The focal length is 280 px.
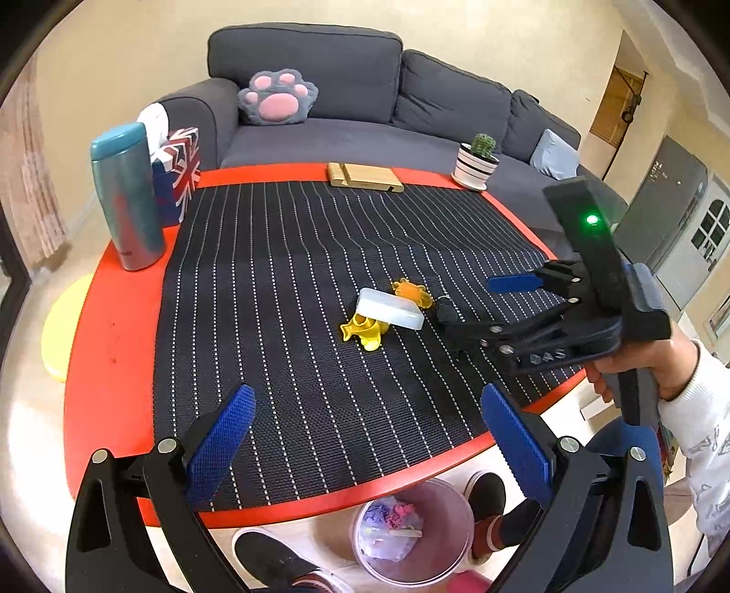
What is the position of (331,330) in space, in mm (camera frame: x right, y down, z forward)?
(-32, 19, 244)

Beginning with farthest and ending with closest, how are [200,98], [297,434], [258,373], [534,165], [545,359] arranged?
[534,165] > [200,98] > [258,373] > [297,434] > [545,359]

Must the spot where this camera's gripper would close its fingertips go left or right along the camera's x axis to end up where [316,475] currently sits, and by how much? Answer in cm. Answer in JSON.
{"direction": "left", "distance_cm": 3.4}

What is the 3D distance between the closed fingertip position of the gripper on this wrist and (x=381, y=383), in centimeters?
9.3

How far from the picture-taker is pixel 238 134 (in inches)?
26.91

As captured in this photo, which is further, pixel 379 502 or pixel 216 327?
pixel 379 502

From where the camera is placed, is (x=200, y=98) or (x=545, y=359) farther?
(x=200, y=98)

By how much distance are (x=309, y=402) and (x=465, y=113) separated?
54.22 inches

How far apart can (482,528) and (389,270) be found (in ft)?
1.831

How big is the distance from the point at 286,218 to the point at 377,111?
988mm

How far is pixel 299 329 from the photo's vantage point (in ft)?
0.780

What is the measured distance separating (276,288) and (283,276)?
0.64 inches

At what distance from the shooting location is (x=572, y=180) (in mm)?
110

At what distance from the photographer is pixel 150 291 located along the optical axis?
225 mm

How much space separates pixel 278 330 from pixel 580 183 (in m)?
0.242

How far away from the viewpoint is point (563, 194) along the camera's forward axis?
0.374 feet

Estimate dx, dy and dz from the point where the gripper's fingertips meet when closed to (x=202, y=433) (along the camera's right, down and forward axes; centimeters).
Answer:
(-5.3, 0.6, -5.8)

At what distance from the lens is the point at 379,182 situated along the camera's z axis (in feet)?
1.449

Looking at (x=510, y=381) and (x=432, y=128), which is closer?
(x=510, y=381)

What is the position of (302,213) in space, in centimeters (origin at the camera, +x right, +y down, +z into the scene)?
(-8.8, -13.0, 35.8)

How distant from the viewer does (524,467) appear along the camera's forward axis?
0.070 metres

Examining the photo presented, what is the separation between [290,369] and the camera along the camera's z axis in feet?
0.694

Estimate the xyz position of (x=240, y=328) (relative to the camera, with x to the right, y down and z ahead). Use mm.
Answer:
(-110, 16, 224)

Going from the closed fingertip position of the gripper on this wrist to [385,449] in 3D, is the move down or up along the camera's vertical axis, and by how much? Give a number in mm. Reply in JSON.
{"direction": "down", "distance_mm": 66}

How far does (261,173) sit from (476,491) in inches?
32.68

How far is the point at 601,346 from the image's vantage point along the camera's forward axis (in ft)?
0.392

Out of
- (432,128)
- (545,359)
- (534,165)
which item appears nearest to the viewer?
(545,359)
